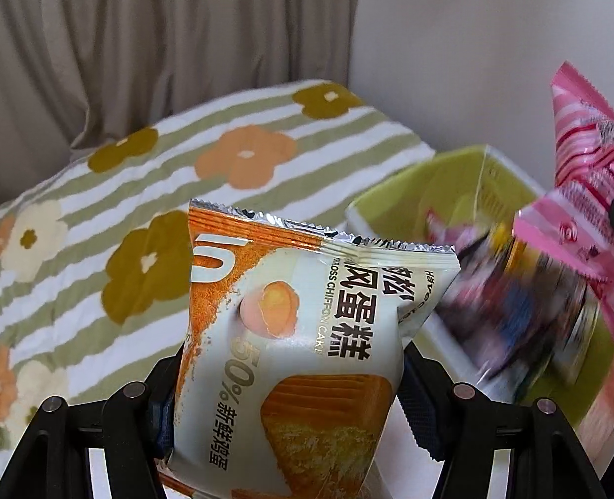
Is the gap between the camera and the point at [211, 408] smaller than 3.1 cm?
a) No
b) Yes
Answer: a
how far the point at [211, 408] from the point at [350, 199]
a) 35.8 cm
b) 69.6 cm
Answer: b
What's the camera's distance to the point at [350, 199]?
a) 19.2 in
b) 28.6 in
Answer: b
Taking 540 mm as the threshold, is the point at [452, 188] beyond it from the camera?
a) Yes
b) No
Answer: b
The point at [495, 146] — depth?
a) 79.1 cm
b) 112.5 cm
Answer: a
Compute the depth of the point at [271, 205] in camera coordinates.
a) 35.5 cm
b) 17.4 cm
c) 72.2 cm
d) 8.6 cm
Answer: c
